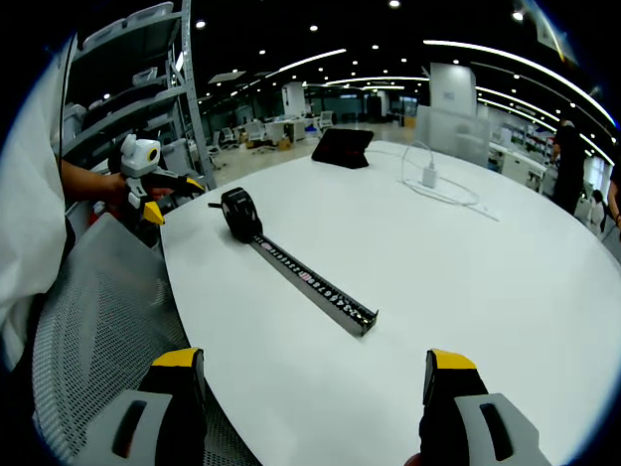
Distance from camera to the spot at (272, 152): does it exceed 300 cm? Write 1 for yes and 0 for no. 1
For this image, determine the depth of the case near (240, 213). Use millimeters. 330 mm, roughly.
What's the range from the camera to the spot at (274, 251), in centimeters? The depth is 30.5 cm.
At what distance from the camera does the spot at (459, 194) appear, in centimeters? Roughly 44.9 cm.
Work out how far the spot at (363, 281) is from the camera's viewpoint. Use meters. Roughly 0.254 m from the viewpoint.
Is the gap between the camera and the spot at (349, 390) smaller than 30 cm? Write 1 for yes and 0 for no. 1
